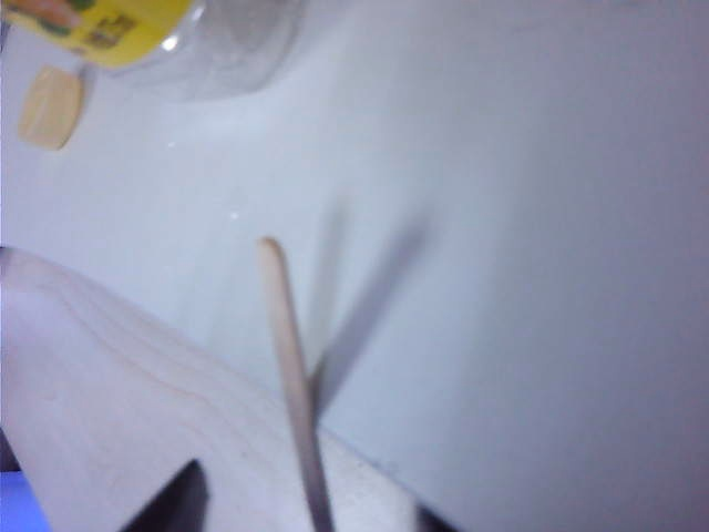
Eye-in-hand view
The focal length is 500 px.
closer one? the spot at 254,413 / the spot at 260,229
Use a full sentence. -> Between the spot at 254,413 and the spot at 260,229, the one more in the foreground is the spot at 260,229.
closer one? the spot at 23,417 / the spot at 194,327
Use a full sentence. -> Between the spot at 23,417 and the spot at 194,327, the one more in the foreground is the spot at 194,327.
closer one? the spot at 142,476 / the spot at 329,217
Use a full sentence. -> Between the spot at 142,476 and the spot at 329,217, the one more in the foreground is the spot at 329,217.
